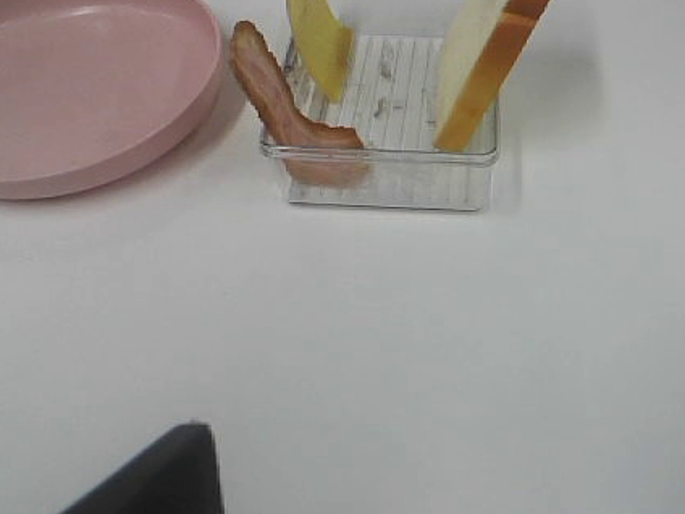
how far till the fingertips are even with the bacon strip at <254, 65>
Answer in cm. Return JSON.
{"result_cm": 34.7}
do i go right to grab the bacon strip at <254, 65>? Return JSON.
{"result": false}
